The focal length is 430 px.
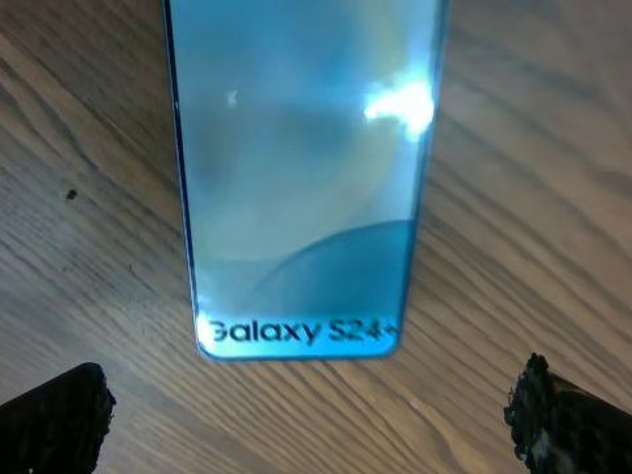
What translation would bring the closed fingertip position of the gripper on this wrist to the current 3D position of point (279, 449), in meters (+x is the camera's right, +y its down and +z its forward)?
(-0.016, 0.062, 0.096)

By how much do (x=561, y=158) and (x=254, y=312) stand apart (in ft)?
0.385

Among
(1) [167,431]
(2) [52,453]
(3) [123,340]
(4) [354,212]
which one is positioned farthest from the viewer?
(1) [167,431]

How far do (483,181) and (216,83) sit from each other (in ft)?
0.300

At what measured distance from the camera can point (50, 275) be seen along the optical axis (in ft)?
0.489

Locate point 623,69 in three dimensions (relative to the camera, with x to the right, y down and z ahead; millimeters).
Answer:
(97, -53, 132)

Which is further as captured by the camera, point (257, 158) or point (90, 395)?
point (257, 158)

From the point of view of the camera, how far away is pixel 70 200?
0.138 metres

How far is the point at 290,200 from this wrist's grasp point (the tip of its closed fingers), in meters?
0.060

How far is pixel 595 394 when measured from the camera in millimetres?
191

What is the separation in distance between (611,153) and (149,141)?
153 mm

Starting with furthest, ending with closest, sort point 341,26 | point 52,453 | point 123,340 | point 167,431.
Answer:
point 167,431, point 123,340, point 341,26, point 52,453

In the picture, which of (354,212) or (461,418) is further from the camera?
(461,418)

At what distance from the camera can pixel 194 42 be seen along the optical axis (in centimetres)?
11.4

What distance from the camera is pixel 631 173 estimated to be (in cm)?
14.7

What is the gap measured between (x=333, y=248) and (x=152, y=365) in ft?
0.291

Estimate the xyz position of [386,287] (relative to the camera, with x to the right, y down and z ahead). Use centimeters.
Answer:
(2.4, 1.8, 14.8)

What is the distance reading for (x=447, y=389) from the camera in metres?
0.183

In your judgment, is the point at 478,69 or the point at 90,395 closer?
the point at 90,395

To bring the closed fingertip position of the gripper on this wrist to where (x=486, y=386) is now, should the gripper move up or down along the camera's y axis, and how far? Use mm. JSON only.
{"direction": "down", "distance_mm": 31}

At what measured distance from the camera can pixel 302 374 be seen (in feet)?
0.572

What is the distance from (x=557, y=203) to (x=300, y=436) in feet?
0.465

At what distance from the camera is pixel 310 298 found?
0.149m

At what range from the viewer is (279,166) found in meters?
0.129

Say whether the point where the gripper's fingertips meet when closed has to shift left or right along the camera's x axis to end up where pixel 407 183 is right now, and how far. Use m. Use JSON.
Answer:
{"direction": "right", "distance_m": 0.029}

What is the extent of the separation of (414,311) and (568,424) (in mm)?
87

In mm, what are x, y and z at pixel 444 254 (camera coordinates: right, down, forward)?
(47, 6, 155)
